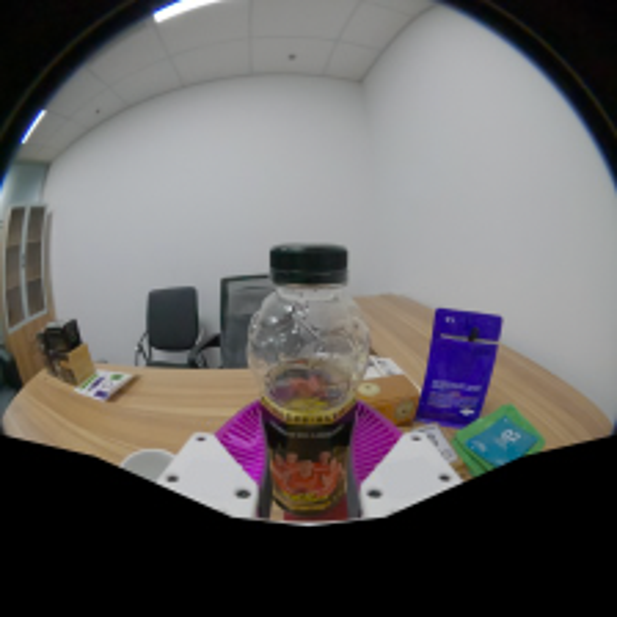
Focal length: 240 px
Prompt: Determine the distance from the purple box located at (461, 362) to the wooden table located at (166, 395). In feet, please. Format: JSON
Response: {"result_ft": 1.9}

Prompt: What's the distance to the purple box located at (461, 362) from the camera position? In feet, please. Format: JSON
Response: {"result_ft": 1.1}

Prompt: Say the depth of the wooden table located at (166, 395). In feet, please. Format: JSON
Response: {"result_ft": 1.4}

Prompt: From where the camera stands, is the point at (218, 155) or the point at (398, 384) closer? Format: JSON
Response: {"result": "point at (398, 384)"}

Prompt: the depth at the point at (144, 271)? In feet, please. Format: JSON
Response: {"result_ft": 4.8}

